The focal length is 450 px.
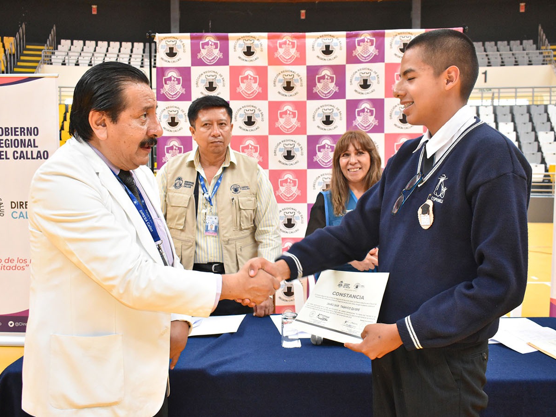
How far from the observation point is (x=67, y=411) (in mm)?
1265

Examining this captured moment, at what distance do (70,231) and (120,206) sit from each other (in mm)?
174

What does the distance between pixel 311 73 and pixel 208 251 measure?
82.6 inches

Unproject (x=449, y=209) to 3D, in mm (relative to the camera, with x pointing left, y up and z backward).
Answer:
(-447, -3, -1161)

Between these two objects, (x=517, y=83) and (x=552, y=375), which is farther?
(x=517, y=83)

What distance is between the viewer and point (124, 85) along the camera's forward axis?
140 centimetres

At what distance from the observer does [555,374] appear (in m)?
1.65

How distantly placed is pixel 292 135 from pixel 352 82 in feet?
2.38

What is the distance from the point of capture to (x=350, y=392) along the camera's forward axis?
5.60 feet

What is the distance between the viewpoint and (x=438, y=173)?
1.23m

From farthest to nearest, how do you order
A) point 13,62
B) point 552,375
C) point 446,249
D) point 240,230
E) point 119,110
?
point 13,62
point 240,230
point 552,375
point 119,110
point 446,249

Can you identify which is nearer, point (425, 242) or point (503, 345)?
point (425, 242)

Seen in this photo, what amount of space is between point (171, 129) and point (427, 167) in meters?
3.24

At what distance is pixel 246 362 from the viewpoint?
1.78m

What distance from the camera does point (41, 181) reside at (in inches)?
50.0

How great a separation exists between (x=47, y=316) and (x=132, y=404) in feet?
1.15

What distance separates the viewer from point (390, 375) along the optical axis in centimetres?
133

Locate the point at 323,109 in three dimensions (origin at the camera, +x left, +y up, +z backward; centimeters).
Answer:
(-42, 92, -414)

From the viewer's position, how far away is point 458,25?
51.1 feet

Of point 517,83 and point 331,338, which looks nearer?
point 331,338

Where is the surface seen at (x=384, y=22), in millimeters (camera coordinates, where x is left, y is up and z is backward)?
(-3739, 6555, -15664)

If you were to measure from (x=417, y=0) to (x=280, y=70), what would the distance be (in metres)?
12.5

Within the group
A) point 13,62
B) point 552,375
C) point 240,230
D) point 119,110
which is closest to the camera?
point 119,110
